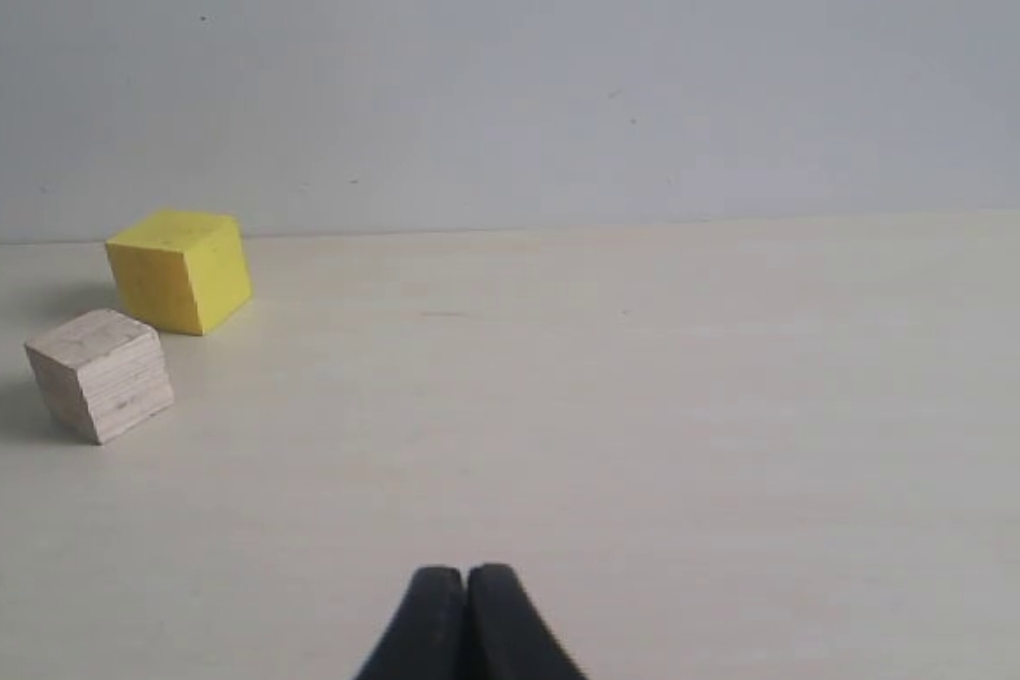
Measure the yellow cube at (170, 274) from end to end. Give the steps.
Actual size ~ 8.2 cm
Edge pixels: (118, 286), (243, 258)
Apparent size = sqrt((243 - 118)**2 + (286 - 258)**2) = 128 px
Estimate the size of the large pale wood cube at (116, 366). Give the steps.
Actual size ~ 6.9 cm
Edge pixels: (47, 401), (159, 345)
Apparent size = sqrt((159 - 47)**2 + (401 - 345)**2) = 125 px
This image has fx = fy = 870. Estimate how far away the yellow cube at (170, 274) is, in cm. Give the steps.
Depth = focal length * actual size / apparent size = 870 * 8.2 / 128 = 55.7 cm
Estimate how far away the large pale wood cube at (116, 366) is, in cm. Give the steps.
Depth = focal length * actual size / apparent size = 870 * 6.9 / 125 = 48.0 cm
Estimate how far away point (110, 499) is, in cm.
43.4
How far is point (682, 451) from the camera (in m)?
0.439
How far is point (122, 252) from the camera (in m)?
0.556
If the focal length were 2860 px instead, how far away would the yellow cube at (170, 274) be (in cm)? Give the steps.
Depth = focal length * actual size / apparent size = 2860 * 8.2 / 128 = 183.2 cm
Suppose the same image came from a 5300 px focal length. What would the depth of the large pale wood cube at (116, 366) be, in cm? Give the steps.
Depth = focal length * actual size / apparent size = 5300 * 6.9 / 125 = 292.6 cm
